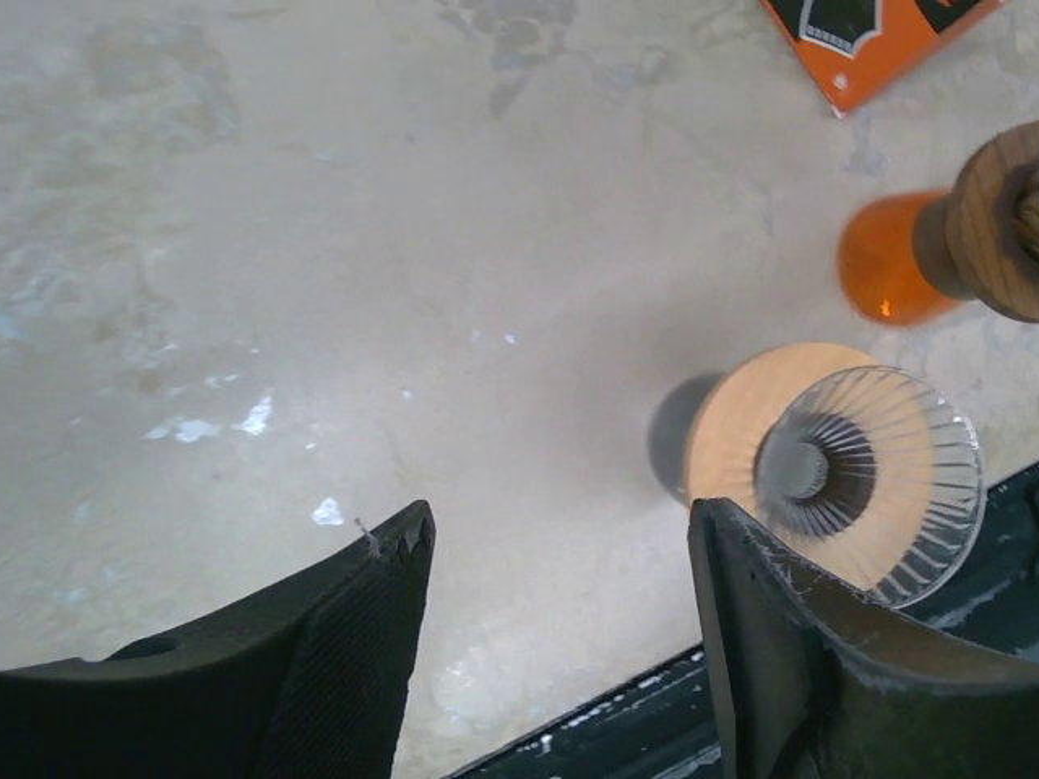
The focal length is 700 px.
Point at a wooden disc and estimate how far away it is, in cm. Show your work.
Location: (1005, 276)
Edge pixels: (986, 145), (1037, 322)
Size in pixels = √((1037 - 986)² + (322 - 145)²) = 184 px
Physical size ≈ 9.0 cm
Depth = focal length × physical size / size in pixels = 700 × 9.0 / 184 = 34.2 cm
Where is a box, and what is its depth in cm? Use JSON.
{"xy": [857, 39], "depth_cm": 42.1}
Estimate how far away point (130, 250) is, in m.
0.398
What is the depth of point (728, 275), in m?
0.460
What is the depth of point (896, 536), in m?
0.323
